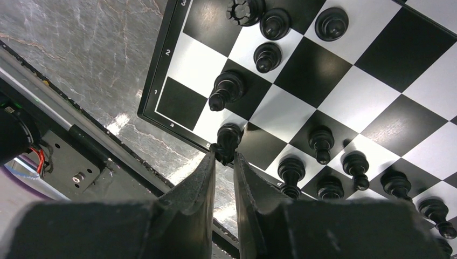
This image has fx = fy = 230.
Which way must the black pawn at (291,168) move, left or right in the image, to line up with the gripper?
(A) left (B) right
A

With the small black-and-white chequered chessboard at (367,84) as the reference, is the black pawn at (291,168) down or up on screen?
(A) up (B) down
B

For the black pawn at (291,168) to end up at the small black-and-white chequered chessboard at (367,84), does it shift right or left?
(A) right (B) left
A

